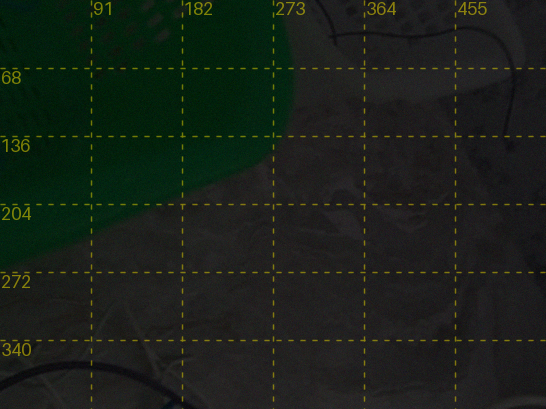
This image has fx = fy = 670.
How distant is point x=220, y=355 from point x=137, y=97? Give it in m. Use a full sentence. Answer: A string stretched from point x=137, y=97 to point x=220, y=355 would measure 0.121 m.
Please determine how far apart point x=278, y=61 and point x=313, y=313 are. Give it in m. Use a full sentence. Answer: Point x=313, y=313 lies at a distance from point x=278, y=61 of about 0.160 m.
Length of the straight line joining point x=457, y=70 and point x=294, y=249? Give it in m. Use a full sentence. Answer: The direct distance between point x=457, y=70 and point x=294, y=249 works out to 0.125 m.
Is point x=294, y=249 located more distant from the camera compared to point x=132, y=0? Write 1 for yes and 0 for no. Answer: 1
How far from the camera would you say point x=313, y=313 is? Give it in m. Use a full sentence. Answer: The camera sees point x=313, y=313 at a depth of 0.359 m.
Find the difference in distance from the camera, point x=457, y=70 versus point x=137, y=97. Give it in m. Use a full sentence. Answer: The depth gap between point x=137, y=97 and the farther point x=457, y=70 is 0.076 m.
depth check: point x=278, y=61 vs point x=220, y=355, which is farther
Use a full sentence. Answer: Comparing point x=278, y=61 with point x=220, y=355, the object at greater depth is point x=220, y=355.
